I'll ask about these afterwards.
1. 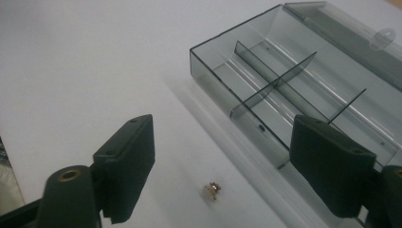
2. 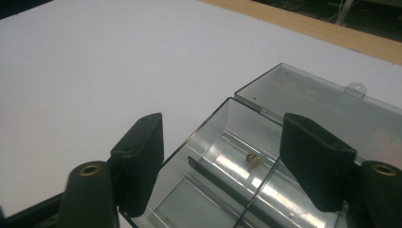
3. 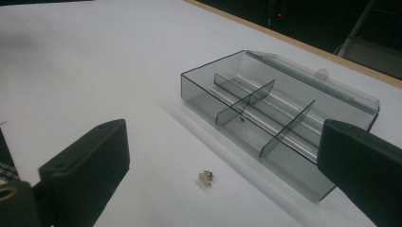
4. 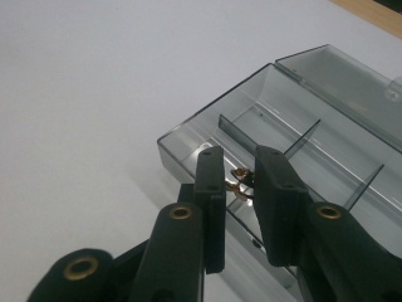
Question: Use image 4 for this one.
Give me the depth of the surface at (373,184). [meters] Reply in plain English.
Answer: Roughly 0.209 metres.

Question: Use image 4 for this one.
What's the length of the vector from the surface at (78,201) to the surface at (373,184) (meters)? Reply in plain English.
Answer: They're about 0.226 metres apart.

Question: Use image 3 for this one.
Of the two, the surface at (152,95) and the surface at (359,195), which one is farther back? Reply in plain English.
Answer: The surface at (152,95) is further.

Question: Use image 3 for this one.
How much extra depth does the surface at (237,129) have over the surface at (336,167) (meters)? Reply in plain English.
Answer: 0.124 metres, approximately.

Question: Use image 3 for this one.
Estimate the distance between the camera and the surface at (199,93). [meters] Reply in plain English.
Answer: Depth: 0.221 metres.

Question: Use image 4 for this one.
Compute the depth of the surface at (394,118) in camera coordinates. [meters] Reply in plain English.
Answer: I'd estimate 0.254 metres.

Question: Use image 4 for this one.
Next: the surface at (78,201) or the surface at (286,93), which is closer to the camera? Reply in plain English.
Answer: It's the surface at (78,201).

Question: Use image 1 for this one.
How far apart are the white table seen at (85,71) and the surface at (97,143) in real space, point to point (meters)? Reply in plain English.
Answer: approx 0.085 metres

